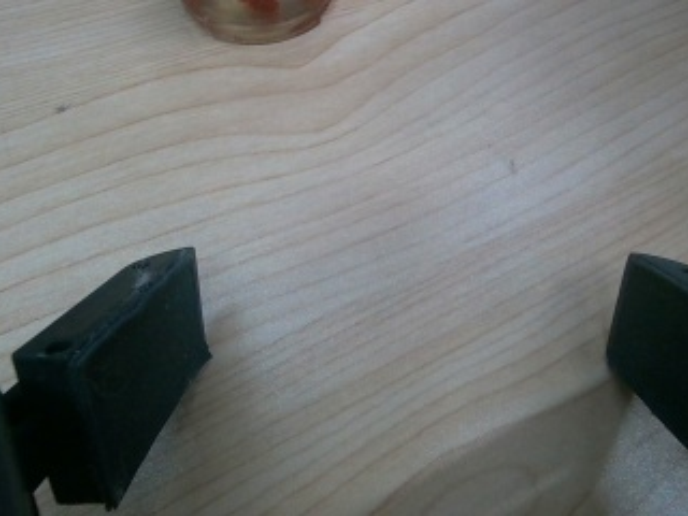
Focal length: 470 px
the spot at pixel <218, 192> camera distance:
11.8cm
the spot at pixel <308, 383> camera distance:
9.7cm
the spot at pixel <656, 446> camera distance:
8.9cm
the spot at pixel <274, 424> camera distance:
9.4cm
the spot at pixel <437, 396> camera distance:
9.5cm
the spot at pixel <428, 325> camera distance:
10.1cm
